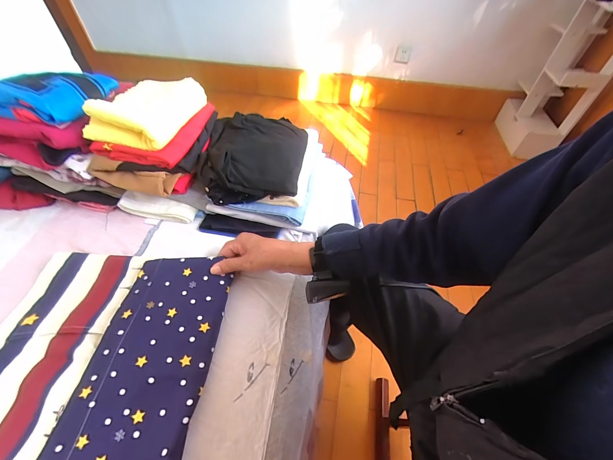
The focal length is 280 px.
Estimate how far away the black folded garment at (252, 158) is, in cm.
61.0
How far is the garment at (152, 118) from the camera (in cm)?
56.0
